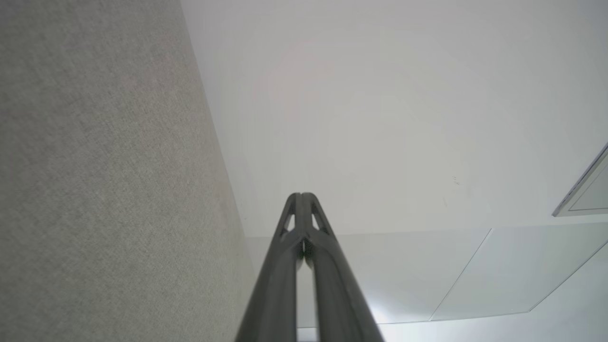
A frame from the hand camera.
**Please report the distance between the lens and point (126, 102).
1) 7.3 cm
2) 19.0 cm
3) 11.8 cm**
2

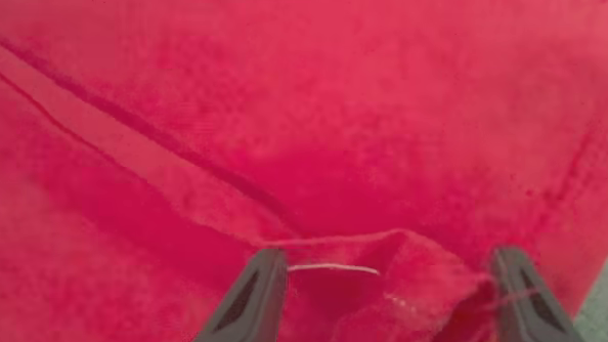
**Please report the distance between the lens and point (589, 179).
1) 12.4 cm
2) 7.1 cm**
1

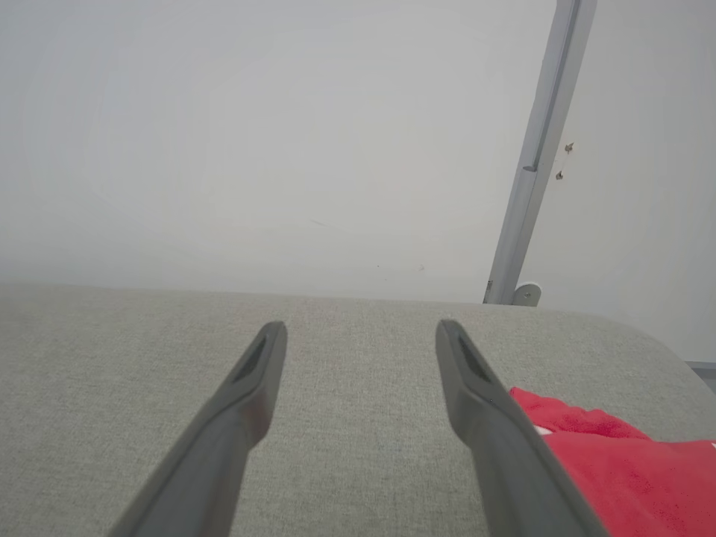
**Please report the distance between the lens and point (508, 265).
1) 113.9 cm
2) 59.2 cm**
2

